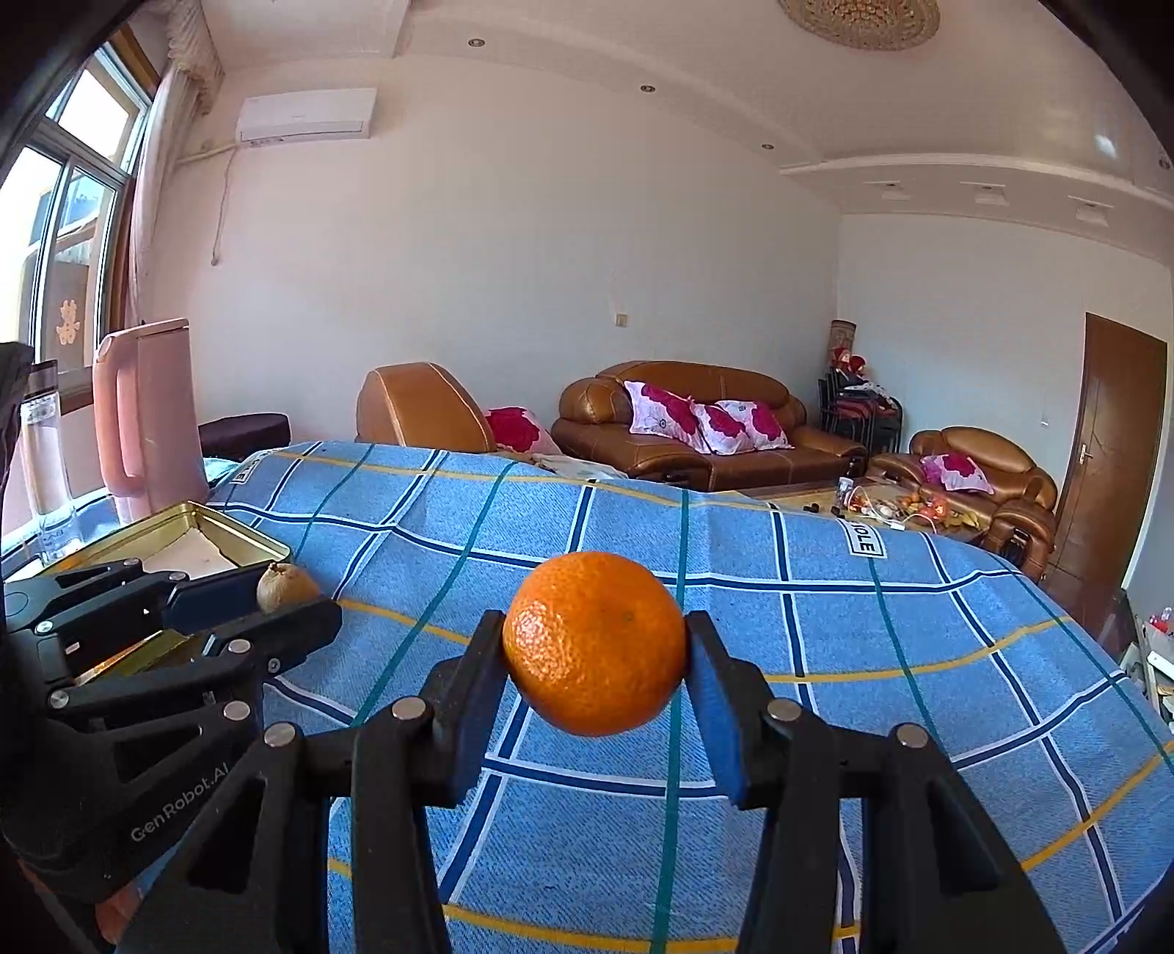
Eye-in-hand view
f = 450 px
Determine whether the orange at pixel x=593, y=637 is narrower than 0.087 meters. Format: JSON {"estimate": true}
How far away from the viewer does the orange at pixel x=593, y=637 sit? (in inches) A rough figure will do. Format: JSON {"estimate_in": 4}
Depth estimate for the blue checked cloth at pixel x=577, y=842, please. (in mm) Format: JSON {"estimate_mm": 143}
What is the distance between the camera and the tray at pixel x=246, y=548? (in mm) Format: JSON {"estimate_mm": 265}
